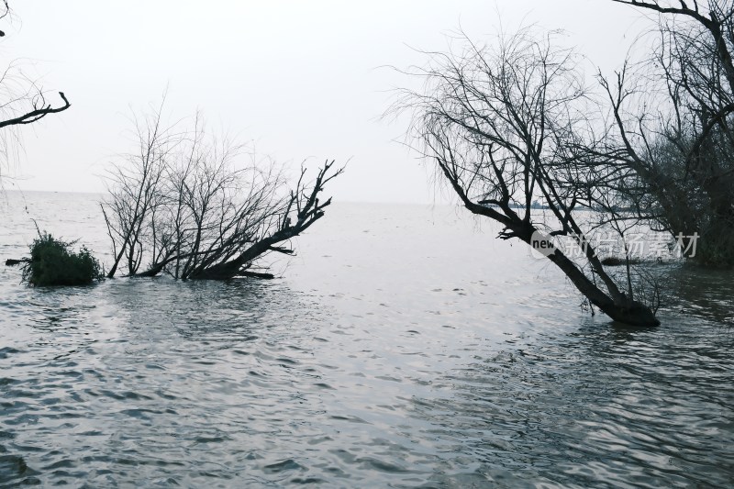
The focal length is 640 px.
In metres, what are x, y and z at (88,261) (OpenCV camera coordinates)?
(-9.38, 0.59, 21.47)

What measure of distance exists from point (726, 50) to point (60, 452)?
945cm

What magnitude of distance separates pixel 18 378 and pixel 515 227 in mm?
10173

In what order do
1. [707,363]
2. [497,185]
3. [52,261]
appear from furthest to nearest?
1. [52,261]
2. [497,185]
3. [707,363]

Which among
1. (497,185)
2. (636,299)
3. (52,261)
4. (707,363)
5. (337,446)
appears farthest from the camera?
(52,261)

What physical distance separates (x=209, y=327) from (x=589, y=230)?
8.58 metres

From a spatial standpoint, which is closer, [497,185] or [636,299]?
[497,185]

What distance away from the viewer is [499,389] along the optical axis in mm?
9883

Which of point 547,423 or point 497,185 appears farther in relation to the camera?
point 497,185

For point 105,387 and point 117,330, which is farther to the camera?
point 117,330

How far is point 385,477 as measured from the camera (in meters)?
6.27

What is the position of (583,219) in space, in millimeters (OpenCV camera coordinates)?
(4627, -528, 13586)

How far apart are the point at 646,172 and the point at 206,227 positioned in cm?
1582

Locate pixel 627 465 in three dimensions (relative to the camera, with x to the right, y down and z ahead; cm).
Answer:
(274, 233, 671)

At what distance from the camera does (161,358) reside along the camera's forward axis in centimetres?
1115

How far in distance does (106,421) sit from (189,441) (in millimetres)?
1277

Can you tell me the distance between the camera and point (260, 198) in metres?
23.0

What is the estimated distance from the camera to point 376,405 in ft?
28.9

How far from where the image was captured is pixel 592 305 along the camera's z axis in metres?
16.9

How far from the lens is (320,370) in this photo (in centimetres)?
1096

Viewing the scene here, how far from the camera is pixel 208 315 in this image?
1619 cm

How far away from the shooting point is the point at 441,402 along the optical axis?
29.6ft

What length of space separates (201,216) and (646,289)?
14469mm
